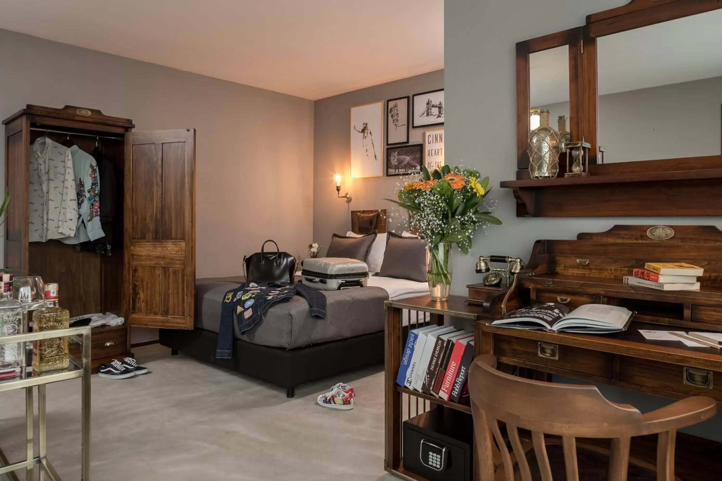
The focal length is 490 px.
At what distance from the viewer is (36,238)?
157 inches

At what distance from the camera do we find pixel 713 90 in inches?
66.9

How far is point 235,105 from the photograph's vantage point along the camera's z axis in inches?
217

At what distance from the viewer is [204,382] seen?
361cm

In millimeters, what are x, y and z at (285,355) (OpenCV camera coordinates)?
(-492, 750, 3215)

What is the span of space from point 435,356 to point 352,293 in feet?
5.45

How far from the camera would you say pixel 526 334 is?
1608 millimetres

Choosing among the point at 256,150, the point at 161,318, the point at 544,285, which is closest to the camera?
the point at 544,285

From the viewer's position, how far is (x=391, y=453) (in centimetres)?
220

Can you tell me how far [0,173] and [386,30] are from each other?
3365mm

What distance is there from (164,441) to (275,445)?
0.59 meters

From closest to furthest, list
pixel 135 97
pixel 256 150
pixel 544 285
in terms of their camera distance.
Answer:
pixel 544 285 < pixel 135 97 < pixel 256 150

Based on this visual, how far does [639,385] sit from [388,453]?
1.18 m

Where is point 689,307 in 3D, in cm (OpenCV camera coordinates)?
(103, 21, 155)

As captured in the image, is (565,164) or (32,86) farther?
(32,86)

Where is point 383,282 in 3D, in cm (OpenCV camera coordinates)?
(20, 37, 438)

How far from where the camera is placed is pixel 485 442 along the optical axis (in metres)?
1.19

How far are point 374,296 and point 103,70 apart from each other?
10.7 ft

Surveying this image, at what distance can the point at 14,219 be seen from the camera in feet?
12.7

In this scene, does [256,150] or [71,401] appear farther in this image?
[256,150]

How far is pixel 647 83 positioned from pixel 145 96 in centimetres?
443

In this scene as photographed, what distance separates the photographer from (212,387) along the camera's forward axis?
138 inches

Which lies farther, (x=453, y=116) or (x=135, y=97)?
(x=135, y=97)
